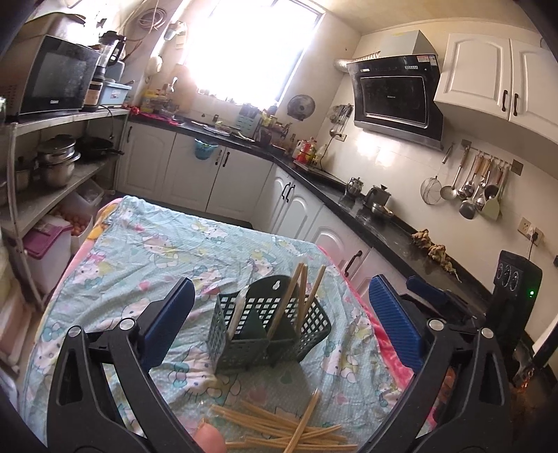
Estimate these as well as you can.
How much distance lies between the surface at 336,281 and the surface at 392,121, point to point?
125.0 centimeters
I'd like the distance from the camera to the surface at 392,121.
125.6 centimeters
distance from the surface at 342,143 to the surface at 347,129?
14.7 centimeters
Estimate the real-world distance between the surface at 98,187 and the surface at 334,251.
146.3 centimeters
Which has the larger distance to the camera, the surface at 336,281 or the surface at 347,129?
the surface at 347,129
Camera-to-surface at 334,251 range?
93.4 centimeters
Would you say the surface at 165,385 sits under 9.8 centimeters away from the camera?
nope
The surface at 98,187 is it farther from camera than the surface at 342,143?
nope
